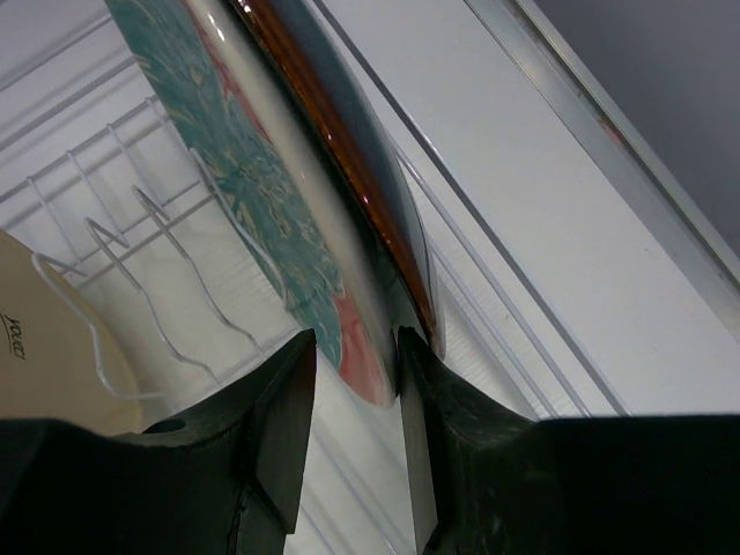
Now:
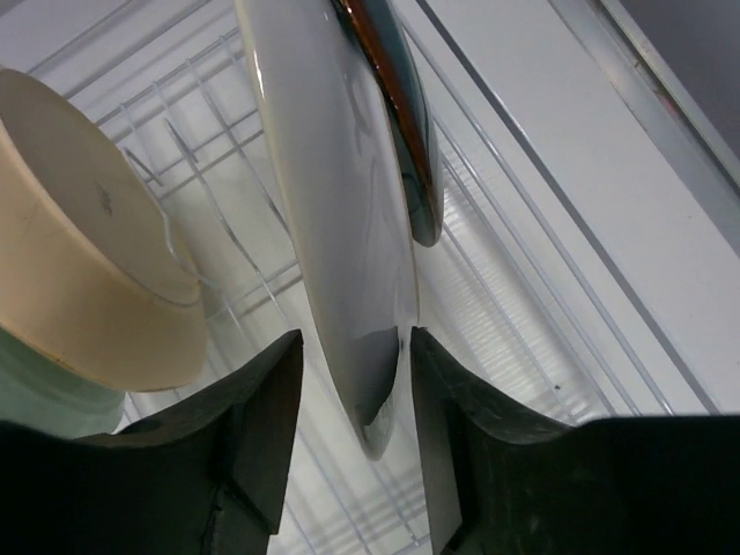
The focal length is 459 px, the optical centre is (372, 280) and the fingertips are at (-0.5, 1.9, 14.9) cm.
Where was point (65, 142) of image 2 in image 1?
out of view
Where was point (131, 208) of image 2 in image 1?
[49, 329]
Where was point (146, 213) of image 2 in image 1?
[70, 325]
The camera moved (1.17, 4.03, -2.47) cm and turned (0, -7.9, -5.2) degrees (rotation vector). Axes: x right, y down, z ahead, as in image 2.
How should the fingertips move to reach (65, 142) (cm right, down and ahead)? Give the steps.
In image 1: out of view, so can't triangulate
Depth by eye ≈ 20.8 cm
Right of the camera ≈ -14.1 cm
Down from the camera ≈ -6.4 cm
From the fingertips = (right, down, depth) - fingertips = (-14.1, -6.4, 20.8) - (-0.5, 1.9, 14.9) = (-13.6, -8.3, 5.9) cm
Between the fingers? no
